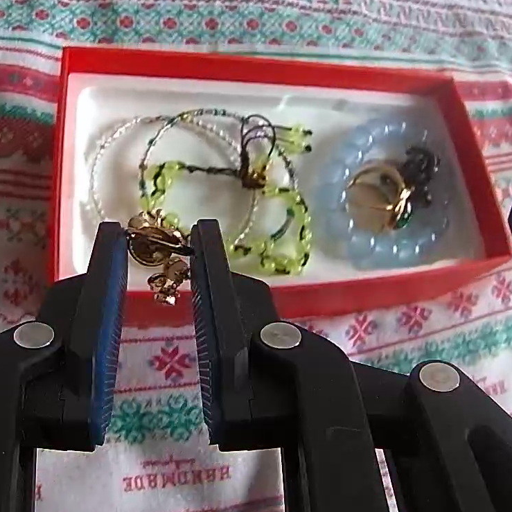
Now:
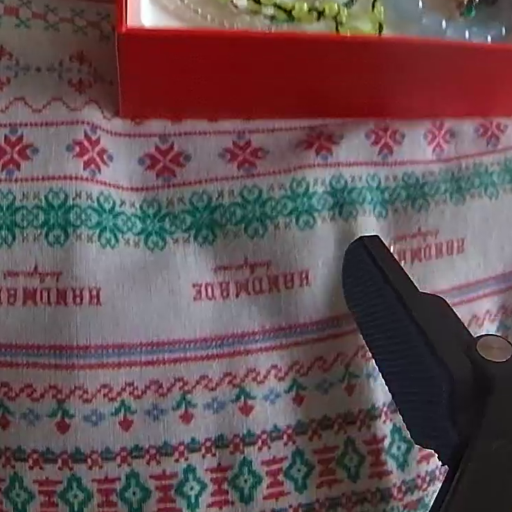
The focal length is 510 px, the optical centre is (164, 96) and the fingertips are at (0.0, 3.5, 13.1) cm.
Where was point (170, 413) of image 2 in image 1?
out of view
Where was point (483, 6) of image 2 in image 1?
[416, 210]
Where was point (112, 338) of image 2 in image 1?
out of view
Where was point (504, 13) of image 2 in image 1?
[436, 215]
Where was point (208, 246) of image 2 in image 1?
[137, 445]
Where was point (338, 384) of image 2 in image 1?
out of view
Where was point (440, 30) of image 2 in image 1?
[368, 247]
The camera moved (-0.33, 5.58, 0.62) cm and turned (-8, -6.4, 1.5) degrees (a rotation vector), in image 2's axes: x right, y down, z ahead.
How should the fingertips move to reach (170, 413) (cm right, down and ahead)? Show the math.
Same point in image 1: out of view, so can't triangulate
Depth: about 13.6 cm
Right of the camera: about 0.2 cm
Down from the camera: about 9.8 cm
Offset = (right, down, depth) - fingertips = (0.2, 9.8, 13.6) - (0.0, 3.5, 13.1) = (0.2, 6.3, 0.5) cm
Between the fingers? no
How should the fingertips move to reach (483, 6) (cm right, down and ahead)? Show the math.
Same point in image 1: (416, 210)
Lens distortion: too large to triangulate
Depth: about 17.5 cm
Right of the camera: about 13.0 cm
Down from the camera: about -3.6 cm
Offset = (right, down, depth) - fingertips = (13.0, -3.6, 17.5) - (0.0, 3.5, 13.1) = (13.0, -7.1, 4.4) cm
Between the fingers? no
